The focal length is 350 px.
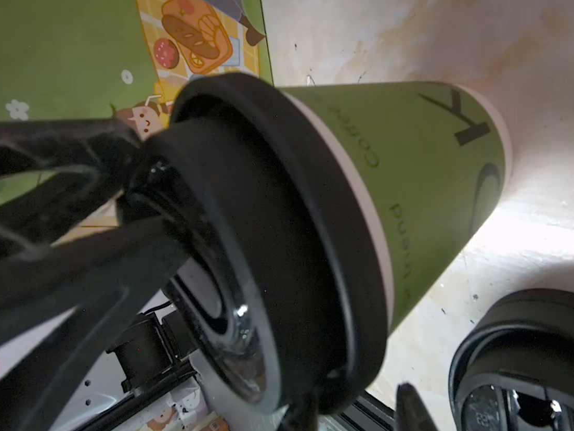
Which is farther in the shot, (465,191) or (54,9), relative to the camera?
(54,9)

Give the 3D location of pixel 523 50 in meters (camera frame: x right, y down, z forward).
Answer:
(0.088, -0.058, 0.114)

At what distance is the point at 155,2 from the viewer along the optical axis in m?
0.20

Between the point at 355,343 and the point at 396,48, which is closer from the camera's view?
the point at 355,343

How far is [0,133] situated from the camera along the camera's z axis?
8.8 cm

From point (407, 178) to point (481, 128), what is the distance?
5.6cm

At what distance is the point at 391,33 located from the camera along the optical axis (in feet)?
0.52

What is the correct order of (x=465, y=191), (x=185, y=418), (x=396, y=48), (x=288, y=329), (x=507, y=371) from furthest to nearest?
(x=185, y=418)
(x=396, y=48)
(x=507, y=371)
(x=465, y=191)
(x=288, y=329)

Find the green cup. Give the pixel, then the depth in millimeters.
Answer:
[431,188], 84 millimeters

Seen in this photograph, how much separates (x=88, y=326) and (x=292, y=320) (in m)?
0.05

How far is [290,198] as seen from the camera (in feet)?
0.23

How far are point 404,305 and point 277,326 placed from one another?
0.03 metres

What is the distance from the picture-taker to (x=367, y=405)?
296 mm

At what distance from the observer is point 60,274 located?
0.08m

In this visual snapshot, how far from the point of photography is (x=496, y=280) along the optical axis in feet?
0.51

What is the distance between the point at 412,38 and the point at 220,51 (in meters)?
0.13

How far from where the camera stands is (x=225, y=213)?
0.07 meters

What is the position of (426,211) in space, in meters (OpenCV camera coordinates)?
(0.035, -0.001, 0.082)
